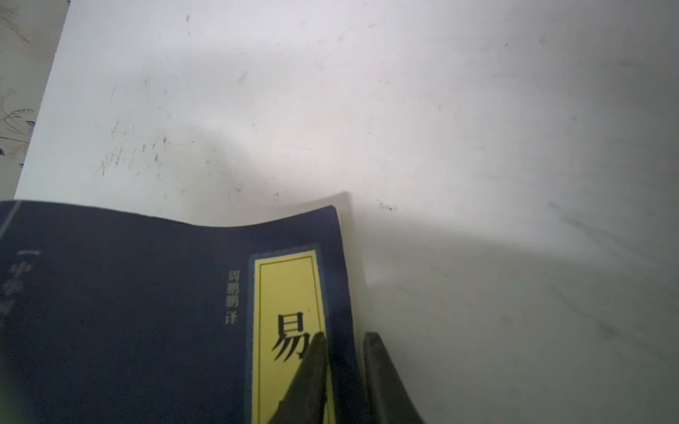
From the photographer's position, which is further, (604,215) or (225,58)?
(225,58)

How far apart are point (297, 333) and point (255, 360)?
0.064 ft

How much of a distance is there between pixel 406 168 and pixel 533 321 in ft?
0.194

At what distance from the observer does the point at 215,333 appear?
100mm

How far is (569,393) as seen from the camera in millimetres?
66

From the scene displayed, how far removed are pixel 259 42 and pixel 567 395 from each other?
7.19 inches

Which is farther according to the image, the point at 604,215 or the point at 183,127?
the point at 183,127

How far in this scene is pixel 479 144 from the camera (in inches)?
3.17

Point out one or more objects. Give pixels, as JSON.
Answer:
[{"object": "navy book", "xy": [128, 312]}]

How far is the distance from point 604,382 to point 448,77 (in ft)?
0.318

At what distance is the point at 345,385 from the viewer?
0.079 m

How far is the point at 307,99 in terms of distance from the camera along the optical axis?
0.111 m

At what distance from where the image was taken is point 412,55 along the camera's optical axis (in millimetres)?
93

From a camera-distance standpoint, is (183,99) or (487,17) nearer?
(487,17)

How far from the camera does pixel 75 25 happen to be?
9.63 inches

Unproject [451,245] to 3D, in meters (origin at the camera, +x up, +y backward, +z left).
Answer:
(-0.011, -0.081, -0.037)

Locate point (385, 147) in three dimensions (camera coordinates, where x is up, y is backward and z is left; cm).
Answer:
(2.3, -9.4, -1.6)

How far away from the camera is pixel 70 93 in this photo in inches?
9.04
